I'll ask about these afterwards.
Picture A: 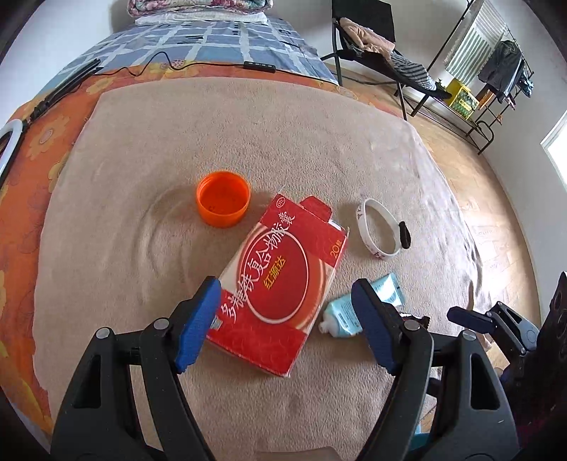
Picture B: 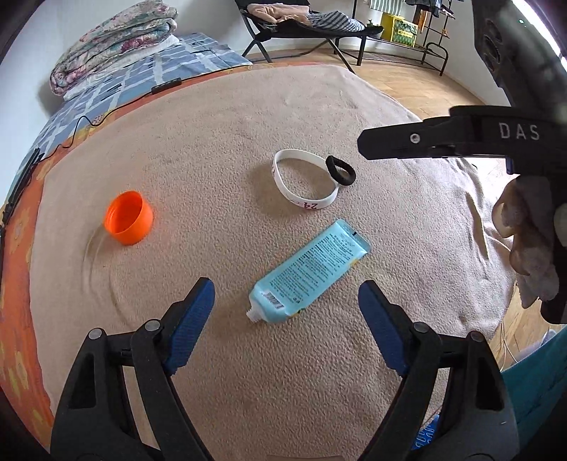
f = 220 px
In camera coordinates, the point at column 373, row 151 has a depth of one hundred five millimetres.
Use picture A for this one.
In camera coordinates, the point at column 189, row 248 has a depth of one hundred sixty-three millimetres.
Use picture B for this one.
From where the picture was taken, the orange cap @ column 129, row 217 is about one hundred sixty-seven millimetres away.
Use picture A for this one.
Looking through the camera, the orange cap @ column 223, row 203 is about one hundred eighty-nine millimetres away.
